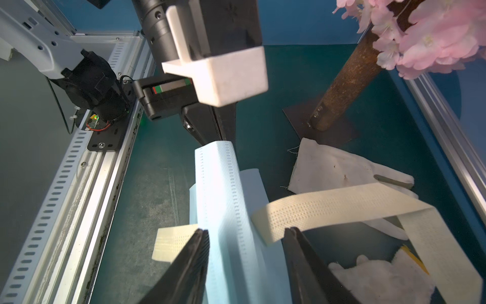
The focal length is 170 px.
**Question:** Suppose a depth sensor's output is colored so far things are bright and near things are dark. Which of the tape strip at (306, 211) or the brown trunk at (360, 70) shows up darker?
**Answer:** The tape strip

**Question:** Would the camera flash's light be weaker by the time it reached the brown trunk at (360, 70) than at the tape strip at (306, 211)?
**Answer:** Yes

